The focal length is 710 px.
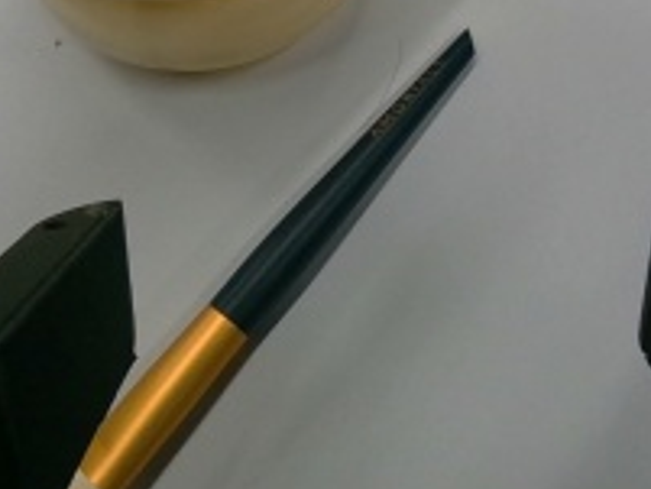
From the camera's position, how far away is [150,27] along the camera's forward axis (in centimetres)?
17.4

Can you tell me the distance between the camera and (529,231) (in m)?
0.177

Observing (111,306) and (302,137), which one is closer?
(111,306)

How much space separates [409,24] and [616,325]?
9.8 centimetres

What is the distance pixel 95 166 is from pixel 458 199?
0.097m

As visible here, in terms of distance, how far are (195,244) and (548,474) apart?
0.100 meters

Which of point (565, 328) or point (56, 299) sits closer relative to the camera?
point (56, 299)

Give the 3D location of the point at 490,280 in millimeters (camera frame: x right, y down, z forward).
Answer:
(41, 9, 174)

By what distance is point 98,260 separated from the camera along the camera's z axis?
9.0 centimetres

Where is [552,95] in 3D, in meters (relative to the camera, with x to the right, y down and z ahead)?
(0.062, -0.041, 0.188)

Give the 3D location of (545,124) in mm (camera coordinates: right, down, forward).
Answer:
(59, -32, 186)

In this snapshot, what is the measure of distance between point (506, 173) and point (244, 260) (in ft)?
0.234

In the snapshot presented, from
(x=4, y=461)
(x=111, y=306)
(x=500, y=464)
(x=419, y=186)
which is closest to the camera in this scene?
(x=4, y=461)

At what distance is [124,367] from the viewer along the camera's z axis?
0.325ft

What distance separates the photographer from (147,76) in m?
0.198

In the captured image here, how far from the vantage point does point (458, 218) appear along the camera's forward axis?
0.179 meters

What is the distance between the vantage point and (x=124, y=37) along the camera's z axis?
179 mm

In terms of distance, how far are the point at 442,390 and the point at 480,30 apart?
0.100 metres

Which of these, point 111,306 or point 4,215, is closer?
point 111,306

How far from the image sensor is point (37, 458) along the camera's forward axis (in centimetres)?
7.5

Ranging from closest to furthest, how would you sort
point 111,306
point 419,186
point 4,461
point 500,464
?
point 4,461 < point 111,306 < point 500,464 < point 419,186

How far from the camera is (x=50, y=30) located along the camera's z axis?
20.5 cm
